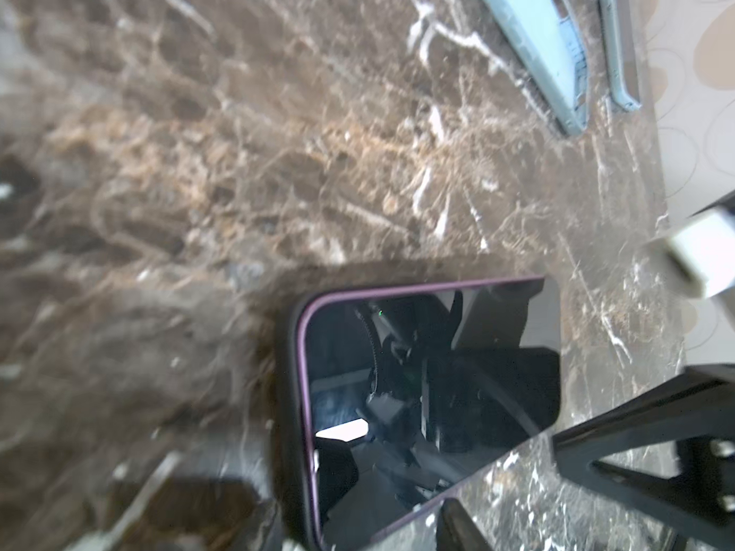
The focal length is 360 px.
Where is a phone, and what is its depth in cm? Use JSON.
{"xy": [419, 372], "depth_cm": 12.4}
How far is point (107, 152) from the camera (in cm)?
8.1
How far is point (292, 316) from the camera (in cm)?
9.8
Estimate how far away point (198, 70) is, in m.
0.10
